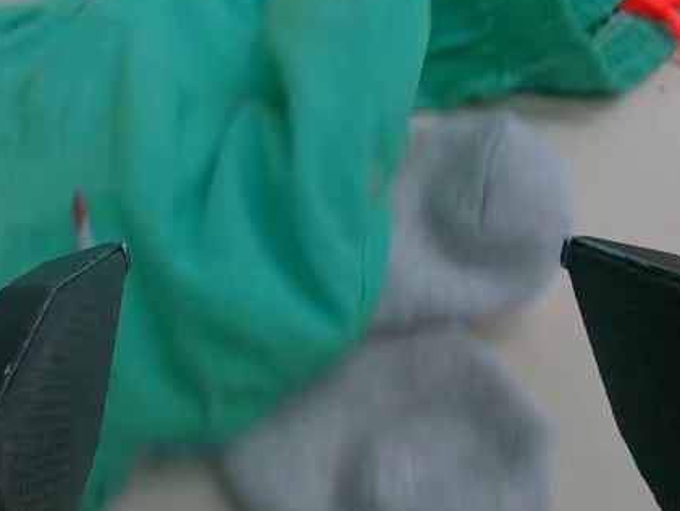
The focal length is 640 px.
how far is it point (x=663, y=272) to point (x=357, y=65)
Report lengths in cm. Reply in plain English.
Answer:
The distance separating point (x=663, y=272) and point (x=357, y=65) is roughly 13.8 centimeters.
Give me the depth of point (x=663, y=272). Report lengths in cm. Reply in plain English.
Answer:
Point (x=663, y=272) is at a depth of 8.2 centimeters.
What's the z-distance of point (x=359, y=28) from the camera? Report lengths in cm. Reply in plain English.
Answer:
Seen from the camera, point (x=359, y=28) lies at a depth of 20.7 centimeters.
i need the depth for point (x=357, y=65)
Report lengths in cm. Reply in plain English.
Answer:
The photo places point (x=357, y=65) at a depth of 20.0 centimeters.
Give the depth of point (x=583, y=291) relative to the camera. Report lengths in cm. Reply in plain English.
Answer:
The camera depth at point (x=583, y=291) is 10.1 centimeters.
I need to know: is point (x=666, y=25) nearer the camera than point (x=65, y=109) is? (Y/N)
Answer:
N.
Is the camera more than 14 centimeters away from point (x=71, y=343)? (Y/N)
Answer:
N.
